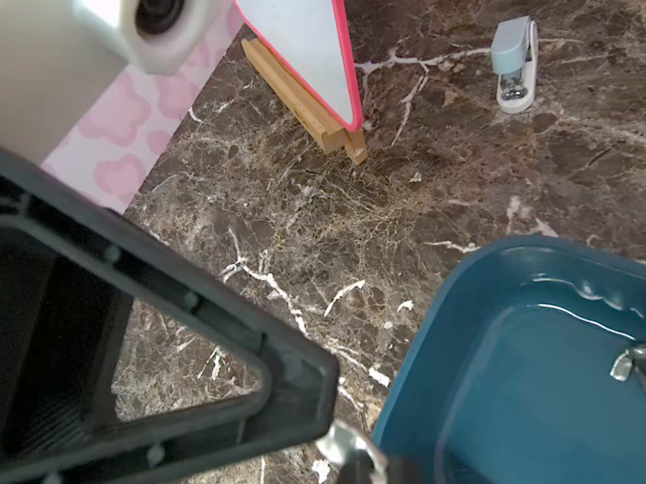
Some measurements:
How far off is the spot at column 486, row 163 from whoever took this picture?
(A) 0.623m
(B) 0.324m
(B) 0.324m
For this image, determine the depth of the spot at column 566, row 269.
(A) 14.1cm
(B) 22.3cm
(B) 22.3cm
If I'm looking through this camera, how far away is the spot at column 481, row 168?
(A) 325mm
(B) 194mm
(A) 325mm
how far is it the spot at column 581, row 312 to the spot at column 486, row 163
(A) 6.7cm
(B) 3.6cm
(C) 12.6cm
(C) 12.6cm
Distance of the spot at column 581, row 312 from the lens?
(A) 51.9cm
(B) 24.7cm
(B) 24.7cm
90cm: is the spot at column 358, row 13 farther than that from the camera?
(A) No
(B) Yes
(A) No
